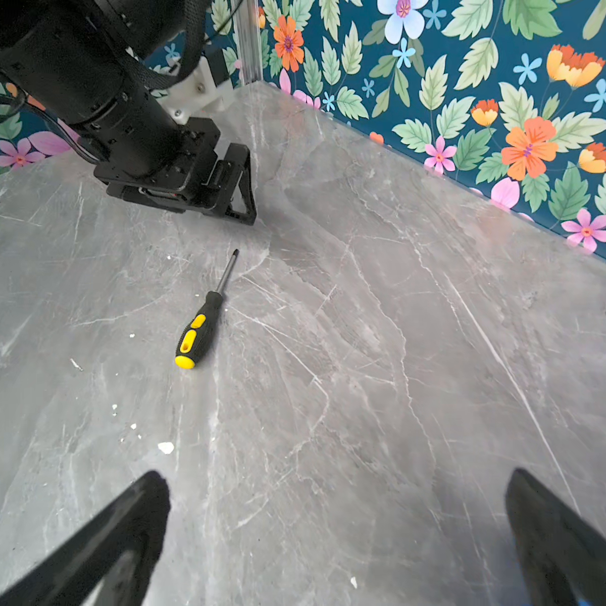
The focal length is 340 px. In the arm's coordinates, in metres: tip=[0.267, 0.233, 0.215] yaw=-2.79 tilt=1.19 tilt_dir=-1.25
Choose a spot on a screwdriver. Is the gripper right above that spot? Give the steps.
Screwdriver: at (198, 335)
Going straight down, the gripper lands at: (312, 564)
Offset right in the picture ≈ -0.114 m
Offset up in the picture ≈ 0.163 m
Picture right, in the arm's axes = (cos(yaw), sin(yaw)) = (cos(-2.79), sin(-2.79)) = (-0.939, -0.344)
Picture up, in the arm's axes = (-sin(yaw), cos(yaw)) = (0.344, -0.939)
Move = offset right × picture right + offset up × picture up = -0.114 × (-0.939, -0.344) + 0.163 × (0.344, -0.939) = (0.163, -0.114) m
Target = tip + move = (0.267, 0.233) + (0.163, -0.114) = (0.430, 0.119) m
Distance to move = √(0.163² + (-0.114)²) = 0.199 m
Lined up (within 0.02 m)? 0.199 ≥ 0.02, so no
